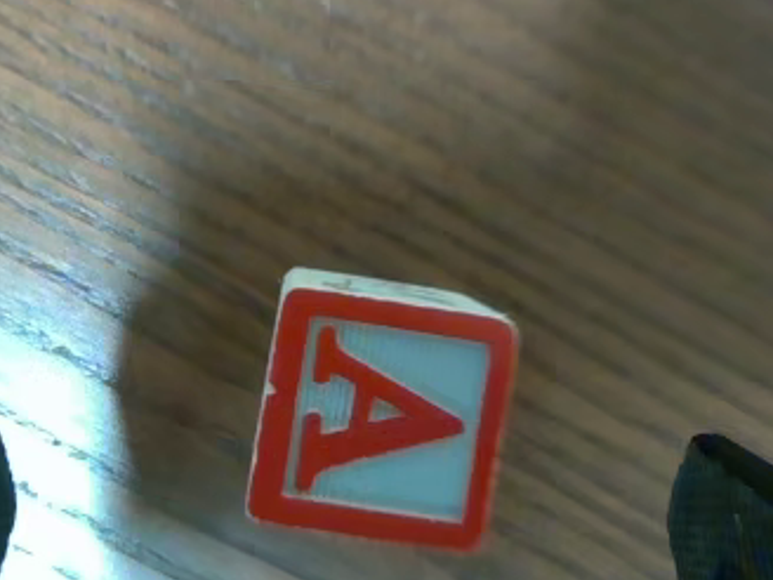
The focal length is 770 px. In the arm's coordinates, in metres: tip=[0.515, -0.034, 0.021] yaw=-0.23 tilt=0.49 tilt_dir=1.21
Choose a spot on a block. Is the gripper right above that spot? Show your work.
Block: pixel (394, 354)
Going straight down, the gripper lands at: (328, 474)
Gap right in the image: about 0.007 m
Gap up in the image: about 0.016 m
Image right, in the arm's axes = (cos(yaw), sin(yaw)) = (cos(-0.23), sin(-0.23)) = (0.974, -0.228)
Image up, in the arm's axes = (-sin(yaw), cos(yaw)) = (0.228, 0.974)
Move = gap right * image right + gap up * image up = 0.007 * (0.974, -0.228) + 0.016 * (0.228, 0.974) = (0.010, 0.014) m
Goal = tip + move = (0.515, -0.034) + (0.010, 0.014) = (0.525, -0.020) m
Length of the move = sqrt(0.010^2 + 0.014^2) = 0.017 m
Lined up (within 0.02 m)? 0.017 < 0.02, so yes
